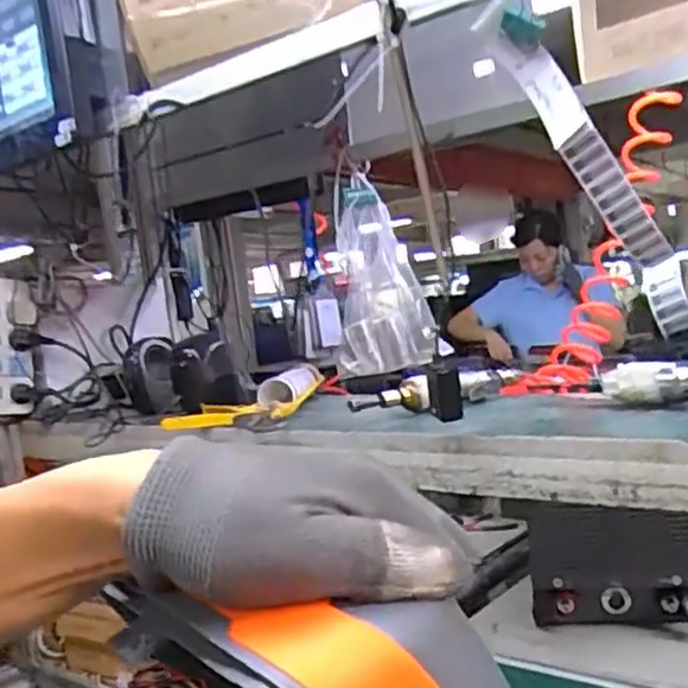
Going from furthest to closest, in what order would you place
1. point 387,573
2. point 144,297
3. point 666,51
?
1. point 144,297
2. point 666,51
3. point 387,573

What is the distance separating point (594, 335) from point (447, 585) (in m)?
0.966

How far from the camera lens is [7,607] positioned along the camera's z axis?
10.44 inches

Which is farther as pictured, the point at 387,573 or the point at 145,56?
the point at 145,56

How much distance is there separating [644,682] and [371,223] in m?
0.810

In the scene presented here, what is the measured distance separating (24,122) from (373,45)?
43.5cm

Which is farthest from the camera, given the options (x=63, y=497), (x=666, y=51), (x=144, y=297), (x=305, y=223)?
(x=305, y=223)

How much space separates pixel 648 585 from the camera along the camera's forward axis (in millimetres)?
1111

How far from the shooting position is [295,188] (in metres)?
1.380

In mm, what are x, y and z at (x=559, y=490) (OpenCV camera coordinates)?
(192, 131, 645)

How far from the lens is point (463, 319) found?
9.577 ft

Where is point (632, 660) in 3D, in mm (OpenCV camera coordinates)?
(424, 463, 1028)

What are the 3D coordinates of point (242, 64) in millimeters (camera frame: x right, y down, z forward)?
(-94, -263, 768)

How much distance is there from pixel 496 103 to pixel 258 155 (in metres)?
0.465

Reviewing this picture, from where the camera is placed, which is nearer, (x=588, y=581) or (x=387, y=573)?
(x=387, y=573)

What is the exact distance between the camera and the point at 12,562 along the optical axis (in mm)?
257

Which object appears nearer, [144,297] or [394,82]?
[394,82]

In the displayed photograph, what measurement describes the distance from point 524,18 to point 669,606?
900 mm

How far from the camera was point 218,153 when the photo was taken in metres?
1.373

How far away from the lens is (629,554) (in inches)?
44.07

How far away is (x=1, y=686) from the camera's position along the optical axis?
1177mm

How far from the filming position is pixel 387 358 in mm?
1242

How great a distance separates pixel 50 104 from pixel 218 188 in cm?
53.3
